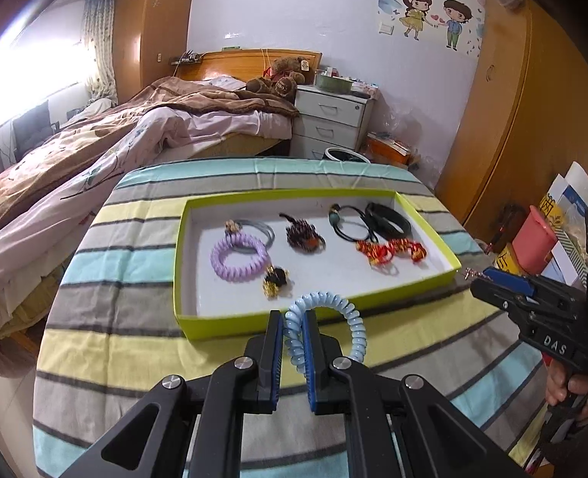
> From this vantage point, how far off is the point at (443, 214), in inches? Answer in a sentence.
The point at (443, 214) appears at a camera distance of 14.0 in.
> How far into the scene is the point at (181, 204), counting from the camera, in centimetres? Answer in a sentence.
The range from the camera to the point at (181, 204) is 28.7 cm.
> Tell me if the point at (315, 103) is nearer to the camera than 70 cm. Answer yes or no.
no
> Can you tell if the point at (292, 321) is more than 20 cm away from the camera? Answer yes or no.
no
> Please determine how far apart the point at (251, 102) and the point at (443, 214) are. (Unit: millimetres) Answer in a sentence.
As the crow flies, the point at (251, 102) to the point at (443, 214) is 1052 mm.
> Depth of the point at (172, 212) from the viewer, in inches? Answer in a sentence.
From where the picture was taken, the point at (172, 212) is about 10.7 in away.
